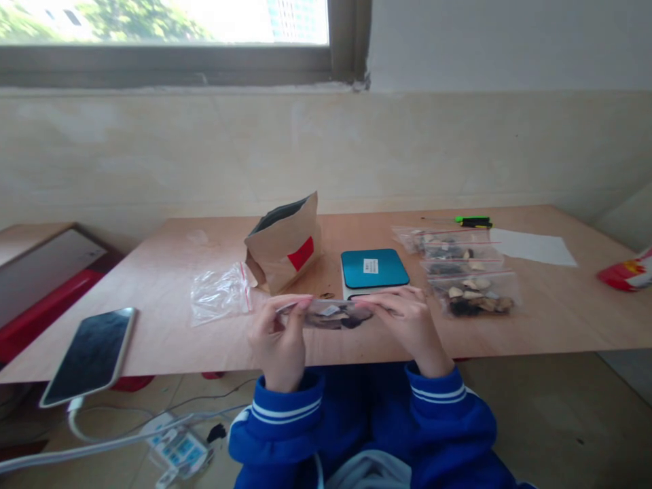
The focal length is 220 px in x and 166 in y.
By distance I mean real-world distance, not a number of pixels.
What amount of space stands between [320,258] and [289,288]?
4.58 inches

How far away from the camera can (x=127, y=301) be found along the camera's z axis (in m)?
0.457

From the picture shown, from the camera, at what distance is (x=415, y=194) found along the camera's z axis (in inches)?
23.91

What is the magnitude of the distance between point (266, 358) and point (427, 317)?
0.599 feet

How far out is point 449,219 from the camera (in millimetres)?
615

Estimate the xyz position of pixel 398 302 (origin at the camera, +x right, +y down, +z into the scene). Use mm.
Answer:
(87, 91, 250)

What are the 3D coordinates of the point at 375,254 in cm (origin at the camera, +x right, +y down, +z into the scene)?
(11.1, 3.0, 47.5)

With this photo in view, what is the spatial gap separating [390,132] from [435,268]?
1.334 feet

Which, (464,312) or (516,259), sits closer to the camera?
(464,312)

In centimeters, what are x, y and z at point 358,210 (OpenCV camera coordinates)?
(9.9, -13.8, 65.0)

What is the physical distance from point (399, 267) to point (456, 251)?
0.138 m

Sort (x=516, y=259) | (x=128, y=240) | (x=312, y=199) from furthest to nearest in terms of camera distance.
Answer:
(x=128, y=240), (x=516, y=259), (x=312, y=199)

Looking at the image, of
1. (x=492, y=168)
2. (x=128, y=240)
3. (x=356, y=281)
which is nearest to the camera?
(x=356, y=281)

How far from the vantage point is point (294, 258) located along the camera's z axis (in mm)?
374

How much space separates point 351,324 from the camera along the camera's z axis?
0.993ft

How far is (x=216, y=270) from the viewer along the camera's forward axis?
503 mm

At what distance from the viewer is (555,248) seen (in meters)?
0.478

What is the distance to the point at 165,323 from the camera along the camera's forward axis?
409 millimetres

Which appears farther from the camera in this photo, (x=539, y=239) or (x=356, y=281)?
(x=539, y=239)

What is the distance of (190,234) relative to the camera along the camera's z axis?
0.623 m

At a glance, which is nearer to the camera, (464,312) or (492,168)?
(464,312)

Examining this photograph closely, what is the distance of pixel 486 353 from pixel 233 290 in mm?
462

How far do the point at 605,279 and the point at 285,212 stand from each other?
0.641 meters
